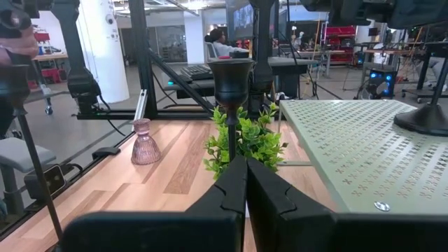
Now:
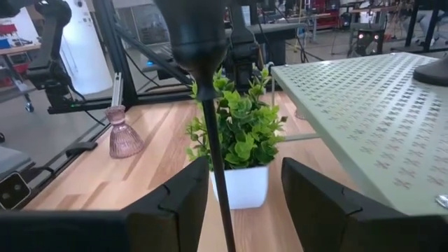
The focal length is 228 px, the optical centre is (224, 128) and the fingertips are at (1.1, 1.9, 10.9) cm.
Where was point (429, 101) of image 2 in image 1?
[398, 142]
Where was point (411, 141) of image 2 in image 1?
[373, 168]
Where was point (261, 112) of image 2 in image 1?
[266, 137]
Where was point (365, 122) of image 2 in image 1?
[345, 152]
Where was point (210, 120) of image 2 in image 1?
[232, 141]
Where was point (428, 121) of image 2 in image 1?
[390, 156]
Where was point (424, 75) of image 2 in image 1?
[401, 120]
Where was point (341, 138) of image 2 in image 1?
[324, 161]
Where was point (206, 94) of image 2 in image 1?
[231, 121]
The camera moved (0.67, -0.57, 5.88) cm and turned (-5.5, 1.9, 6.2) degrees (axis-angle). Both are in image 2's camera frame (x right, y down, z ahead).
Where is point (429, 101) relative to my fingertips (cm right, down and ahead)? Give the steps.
Same point in image 1: (398, 142)
Lens distortion: small
Corrected for the turn = (398, 142) rotated by (5.5, -1.9, -6.2) degrees = (386, 102)
Parallax in x = 386 − 429 = -43 px
Pixels from centre = 386 − 224 = 162 px
Depth = (focal length × move right − pixels from centre × move ahead) / parallax = (228 × 0.67 − 162 × 5.88) / (-43) = (152.76 − 952.56) / (-43) = -799.8 / (-43) = 18.6 cm
Right of the camera ≈ 17.0 cm
Down from the camera ≈ -2.2 cm
From the fingertips = (right, down, depth) − fingertips = (17.0, -2.2, 18.6) − (1.1, 1.9, 10.9) = (15.9, -4.1, 7.7) cm
Between the fingers? no
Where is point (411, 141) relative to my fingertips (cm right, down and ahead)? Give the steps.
Same point in image 1: (373, 168)
Lens distortion: small
Corrected for the turn = (373, 168) rotated by (5.5, -1.9, -6.2) degrees = (363, 130)
Parallax in x = 363 − 411 = -48 px
Pixels from centre = 363 − 224 = 139 px
Depth = (focal length × move right − pixels from centre × move ahead) / parallax = (228 × 0.67 − 139 × 5.88) / (-48) = (152.76 − 817.32) / (-48) = -664.56 / (-48) = 13.8 cm
Right of the camera ≈ 11.5 cm
Down from the camera ≈ 0.8 cm
From the fingertips = (right, down, depth) − fingertips = (11.5, 0.8, 13.8) − (1.1, 1.9, 10.9) = (10.4, -1.1, 2.9) cm
Between the fingers? no
